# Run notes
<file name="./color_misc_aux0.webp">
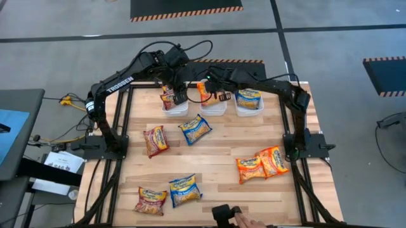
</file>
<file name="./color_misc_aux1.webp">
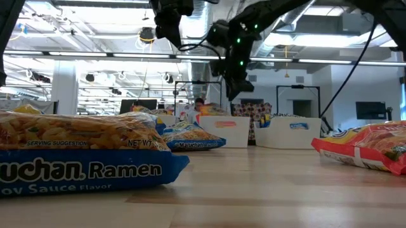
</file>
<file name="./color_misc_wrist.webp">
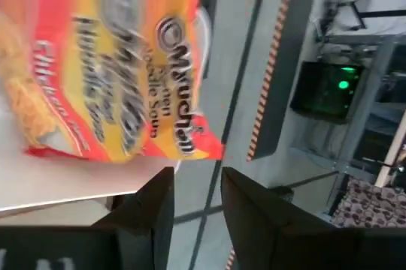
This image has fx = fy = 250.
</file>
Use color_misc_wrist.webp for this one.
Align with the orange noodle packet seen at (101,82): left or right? left
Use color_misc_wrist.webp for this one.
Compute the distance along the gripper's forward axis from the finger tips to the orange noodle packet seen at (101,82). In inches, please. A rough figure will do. 2 inches
